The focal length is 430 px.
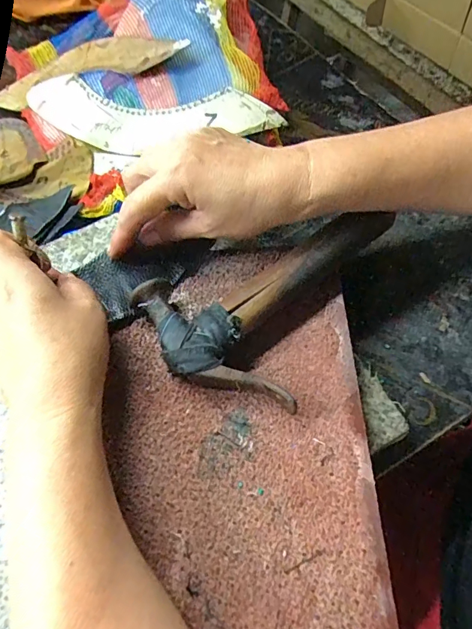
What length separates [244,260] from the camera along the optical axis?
0.315 meters

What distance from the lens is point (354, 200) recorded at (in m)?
0.269

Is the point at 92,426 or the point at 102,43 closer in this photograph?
the point at 92,426

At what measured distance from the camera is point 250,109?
15.86 inches

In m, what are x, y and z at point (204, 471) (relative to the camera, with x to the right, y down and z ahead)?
(-0.018, 0.090, 0.246)

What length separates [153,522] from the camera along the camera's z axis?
0.236m

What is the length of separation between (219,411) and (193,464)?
1.35 inches

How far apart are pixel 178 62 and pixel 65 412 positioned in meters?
0.360

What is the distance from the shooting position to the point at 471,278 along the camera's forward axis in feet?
1.098

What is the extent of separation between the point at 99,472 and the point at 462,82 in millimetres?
984

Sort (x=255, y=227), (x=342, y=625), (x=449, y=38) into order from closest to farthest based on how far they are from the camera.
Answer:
1. (x=342, y=625)
2. (x=255, y=227)
3. (x=449, y=38)

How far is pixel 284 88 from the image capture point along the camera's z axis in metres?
0.475

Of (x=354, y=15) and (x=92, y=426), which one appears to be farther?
(x=354, y=15)

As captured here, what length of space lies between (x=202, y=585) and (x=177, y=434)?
79 millimetres

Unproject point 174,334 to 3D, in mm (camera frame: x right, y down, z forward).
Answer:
(-37, 12, 259)

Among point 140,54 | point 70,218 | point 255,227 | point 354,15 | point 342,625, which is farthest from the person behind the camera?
point 354,15

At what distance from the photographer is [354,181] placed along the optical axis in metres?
0.258

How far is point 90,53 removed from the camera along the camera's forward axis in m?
0.460

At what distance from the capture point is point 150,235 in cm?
29.8

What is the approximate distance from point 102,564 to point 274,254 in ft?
0.710

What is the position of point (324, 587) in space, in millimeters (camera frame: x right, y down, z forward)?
(44, 137, 215)

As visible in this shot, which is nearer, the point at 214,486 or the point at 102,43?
the point at 214,486

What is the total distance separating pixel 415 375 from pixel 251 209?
164 millimetres
